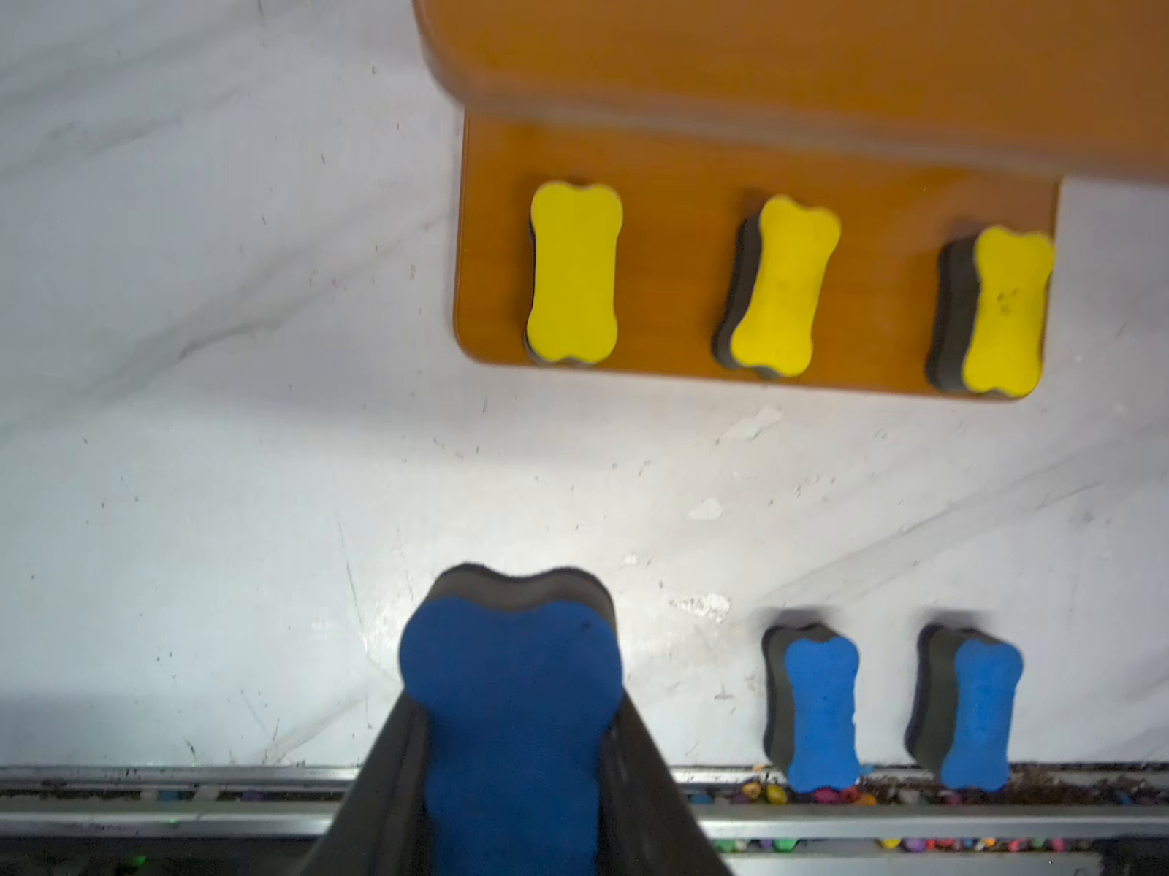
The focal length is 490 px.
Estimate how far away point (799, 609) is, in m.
0.26
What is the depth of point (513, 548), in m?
0.25
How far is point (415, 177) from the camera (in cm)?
23.6
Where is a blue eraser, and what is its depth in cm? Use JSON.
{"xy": [812, 658], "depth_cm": 23.7}
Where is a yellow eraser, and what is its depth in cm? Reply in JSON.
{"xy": [579, 214], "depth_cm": 21.3}
